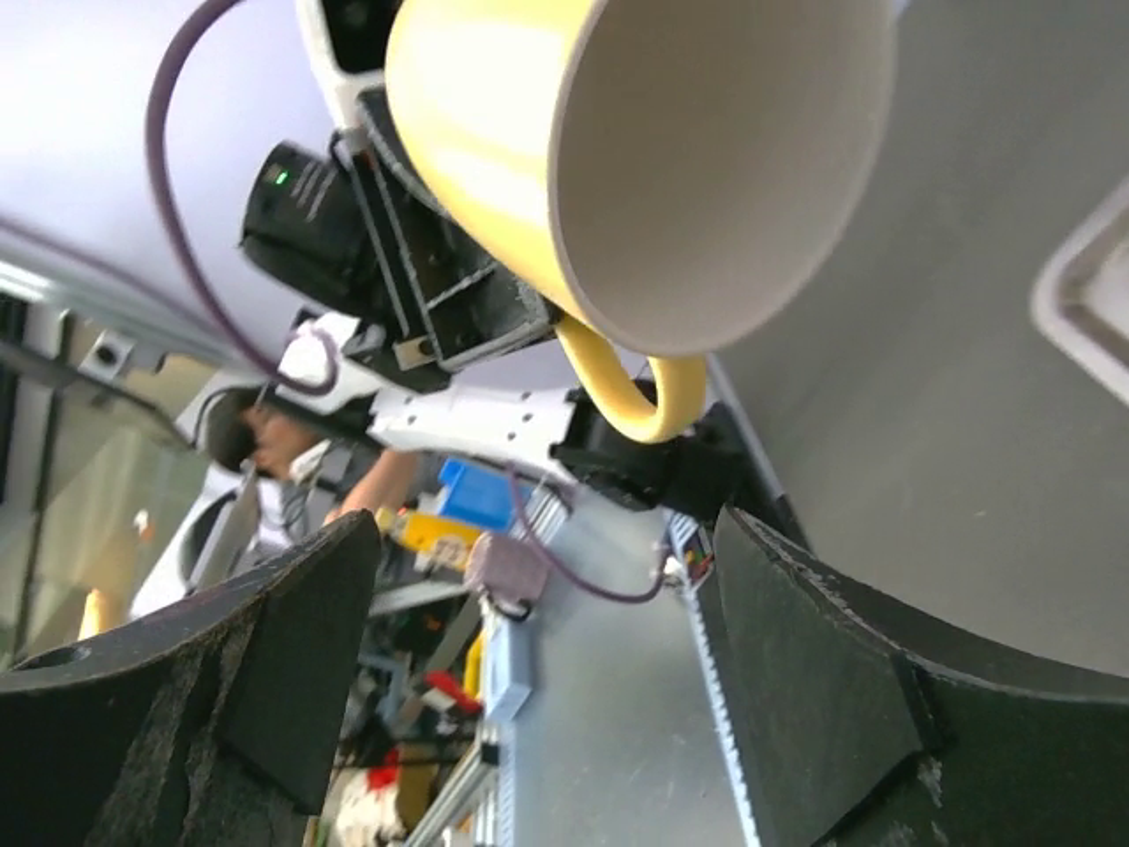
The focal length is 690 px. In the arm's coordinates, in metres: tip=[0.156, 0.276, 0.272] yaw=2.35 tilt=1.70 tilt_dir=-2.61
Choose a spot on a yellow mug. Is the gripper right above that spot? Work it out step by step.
Yellow mug: pixel (660, 159)
Going straight down, the gripper lands: right of the image
Offset right in the image ~ 0.068 m, ignoring height (the point only appears left of the landing spot because of the viewpoint)
Offset up in the image ~ 0.048 m
Image right, in the arm's axes = (cos(yaw), sin(yaw)) = (cos(2.35), sin(2.35)) = (-0.703, 0.711)
Image up, in the arm's axes = (-sin(yaw), cos(yaw)) = (-0.711, -0.703)
Move = offset right * image right + offset up * image up = 0.068 * (-0.703, 0.711) + 0.048 * (-0.711, -0.703) = (-0.082, 0.015) m
Goal = tip + move = (0.156, 0.276) + (-0.082, 0.015) = (0.074, 0.291) m
Length of the move = sqrt((-0.082)**2 + 0.015**2) = 0.083 m
Lined up (within 0.02 m)? 0.083 >= 0.02, so no
